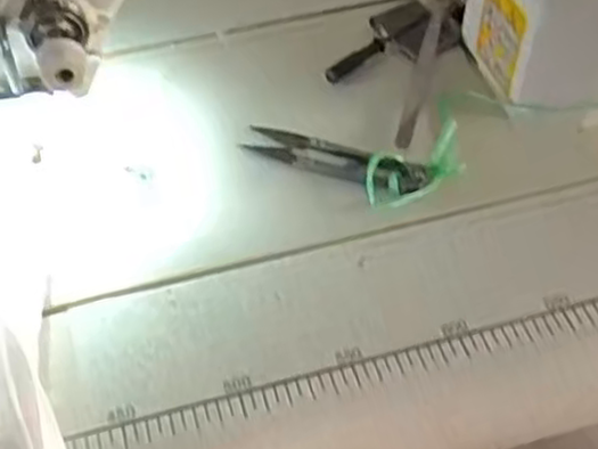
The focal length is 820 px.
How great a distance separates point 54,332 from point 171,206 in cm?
8.9

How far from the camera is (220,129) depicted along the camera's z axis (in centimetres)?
44.2

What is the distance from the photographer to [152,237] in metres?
0.403

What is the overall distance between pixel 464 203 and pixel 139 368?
178 mm

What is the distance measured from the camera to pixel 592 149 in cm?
43.2

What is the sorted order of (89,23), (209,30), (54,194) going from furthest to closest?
1. (209,30)
2. (54,194)
3. (89,23)

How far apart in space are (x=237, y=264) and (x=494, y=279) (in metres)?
0.122

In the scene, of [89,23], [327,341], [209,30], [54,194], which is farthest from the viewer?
[209,30]

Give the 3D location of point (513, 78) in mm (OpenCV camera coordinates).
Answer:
(113, -77, 436)

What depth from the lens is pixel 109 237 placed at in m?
0.402

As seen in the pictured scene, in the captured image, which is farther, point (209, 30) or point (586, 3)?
point (209, 30)

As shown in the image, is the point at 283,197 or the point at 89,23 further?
the point at 283,197

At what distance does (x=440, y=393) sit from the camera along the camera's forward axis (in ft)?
1.152

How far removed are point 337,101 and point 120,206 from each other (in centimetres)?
13.5

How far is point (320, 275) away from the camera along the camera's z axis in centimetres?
38.5

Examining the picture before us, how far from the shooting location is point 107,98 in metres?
0.452

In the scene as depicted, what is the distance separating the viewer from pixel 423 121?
44.5 centimetres

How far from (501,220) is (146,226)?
17.7 cm

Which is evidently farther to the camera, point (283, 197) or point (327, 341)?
point (283, 197)

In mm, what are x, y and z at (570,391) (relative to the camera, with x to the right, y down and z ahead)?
(119, 73, 362)

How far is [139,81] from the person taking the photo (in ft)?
1.525

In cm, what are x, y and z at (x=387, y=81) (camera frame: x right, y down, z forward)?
(5.0, -8.1, 46.7)

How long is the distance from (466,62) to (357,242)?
0.145m
